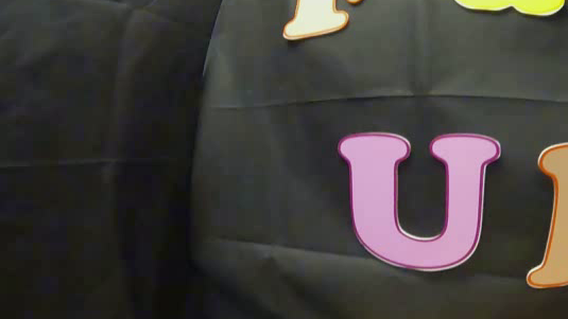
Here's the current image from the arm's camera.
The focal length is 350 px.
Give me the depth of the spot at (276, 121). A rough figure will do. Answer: 77 cm
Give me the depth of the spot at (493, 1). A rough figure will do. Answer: 49 cm
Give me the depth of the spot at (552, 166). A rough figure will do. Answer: 39 cm
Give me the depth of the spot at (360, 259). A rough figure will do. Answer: 64 cm
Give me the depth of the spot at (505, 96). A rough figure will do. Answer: 48 cm
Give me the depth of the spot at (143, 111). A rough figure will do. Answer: 68 cm
